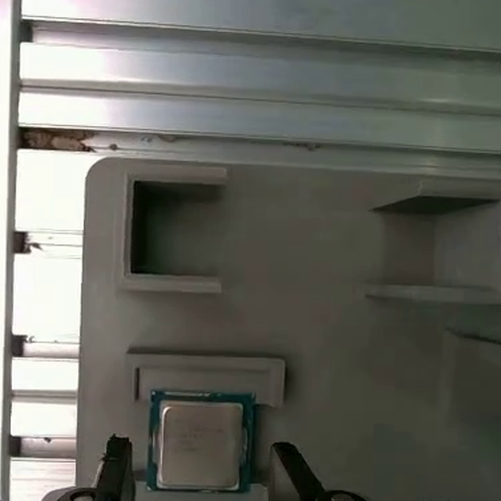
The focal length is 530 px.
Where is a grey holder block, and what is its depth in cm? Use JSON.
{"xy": [452, 230], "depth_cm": 19.1}
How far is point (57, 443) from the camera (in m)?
0.208
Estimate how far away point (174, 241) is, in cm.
19.9
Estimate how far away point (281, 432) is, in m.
0.204
